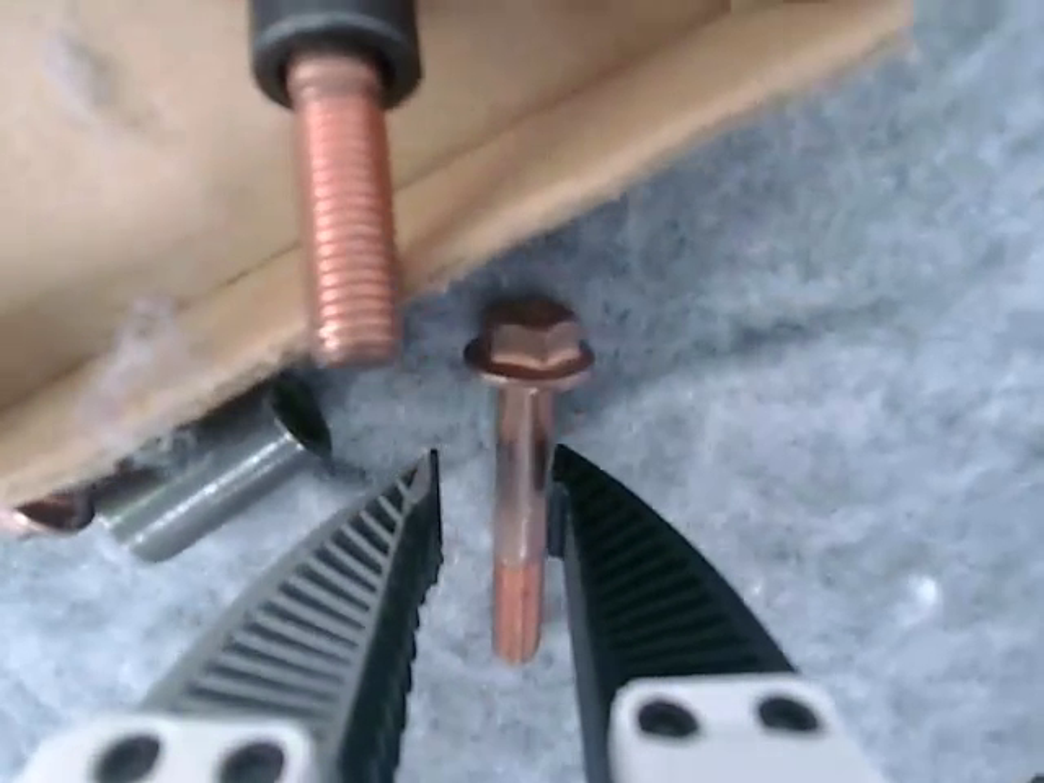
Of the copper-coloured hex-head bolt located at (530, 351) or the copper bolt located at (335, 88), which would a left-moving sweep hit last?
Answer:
the copper bolt
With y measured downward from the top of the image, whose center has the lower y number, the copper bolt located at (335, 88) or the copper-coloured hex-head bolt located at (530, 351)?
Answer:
the copper bolt
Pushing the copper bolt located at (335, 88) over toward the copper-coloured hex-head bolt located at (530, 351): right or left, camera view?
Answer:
right
